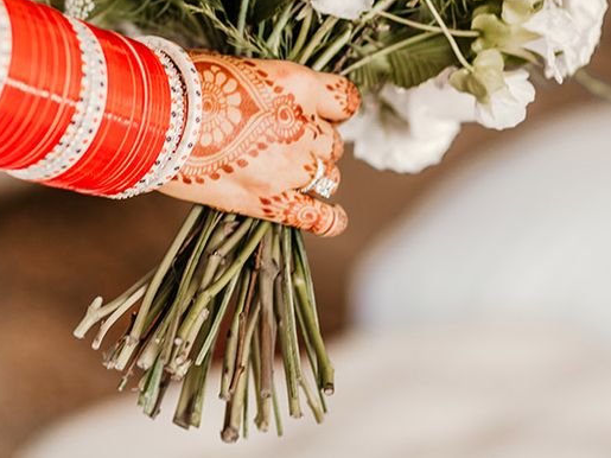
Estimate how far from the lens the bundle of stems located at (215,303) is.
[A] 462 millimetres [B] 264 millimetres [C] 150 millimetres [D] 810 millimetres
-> D
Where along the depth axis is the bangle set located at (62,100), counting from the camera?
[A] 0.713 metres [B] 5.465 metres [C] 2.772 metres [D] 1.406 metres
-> A
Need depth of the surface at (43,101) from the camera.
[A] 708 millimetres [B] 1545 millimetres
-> A
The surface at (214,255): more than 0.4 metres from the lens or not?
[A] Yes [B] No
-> A
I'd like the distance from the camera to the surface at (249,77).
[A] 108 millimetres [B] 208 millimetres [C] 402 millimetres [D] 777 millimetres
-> D
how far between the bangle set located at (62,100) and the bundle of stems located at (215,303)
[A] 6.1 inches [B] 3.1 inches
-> A
